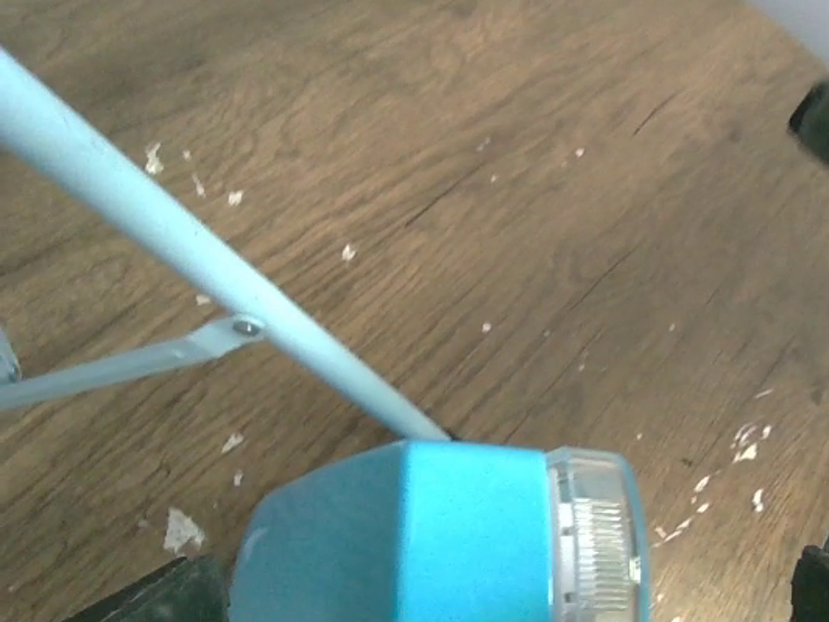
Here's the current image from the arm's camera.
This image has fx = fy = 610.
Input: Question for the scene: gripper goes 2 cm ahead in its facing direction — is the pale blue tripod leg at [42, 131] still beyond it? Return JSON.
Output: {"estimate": true}
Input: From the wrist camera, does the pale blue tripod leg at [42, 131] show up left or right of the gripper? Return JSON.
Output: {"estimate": "left"}
